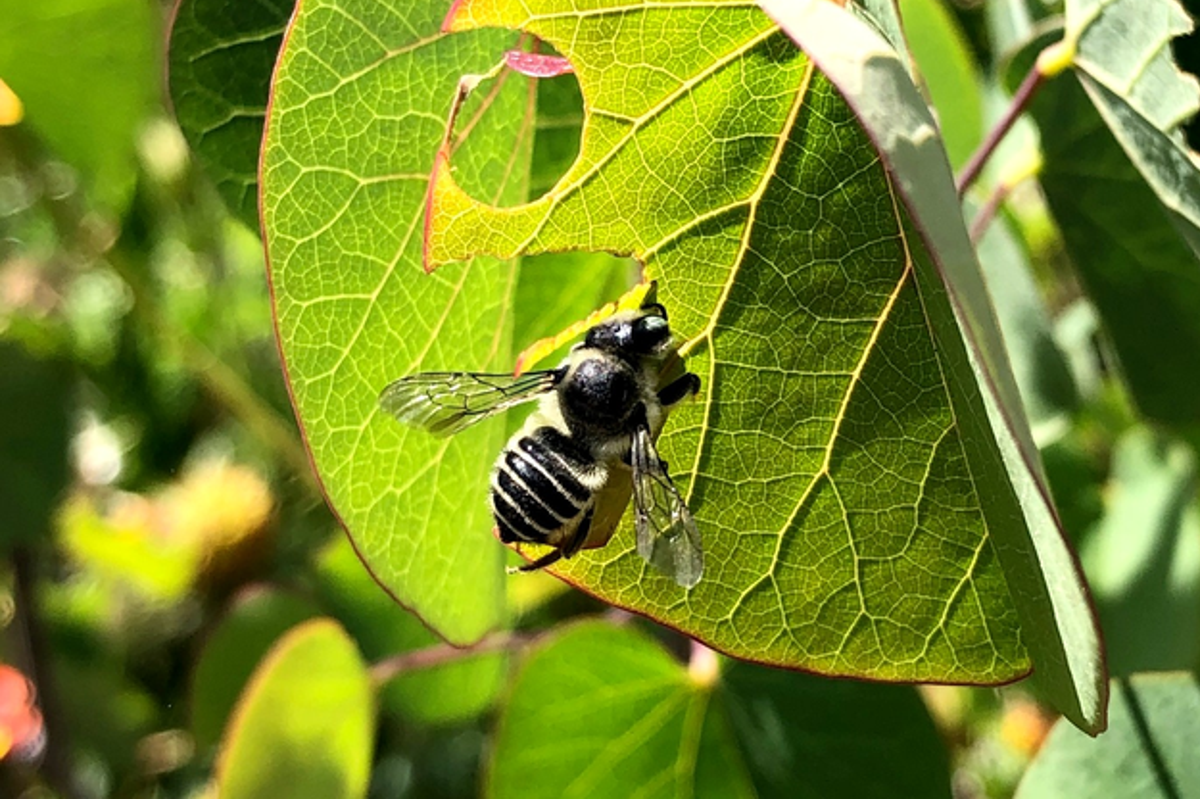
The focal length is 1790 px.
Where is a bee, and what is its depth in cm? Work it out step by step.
Location: (578, 442)
Edge pixels: (398, 381), (694, 519)
Size in pixels = sqrt((694 - 398)^2 + (519 - 381)^2) = 327 px
Real size ≈ 1.4 cm
Depth = focal length * real size / size in pixels = 1790 * 1.4 / 327 = 7.7 cm
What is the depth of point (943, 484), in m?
0.066
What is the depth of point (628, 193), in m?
0.068
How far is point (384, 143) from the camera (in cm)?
7.1
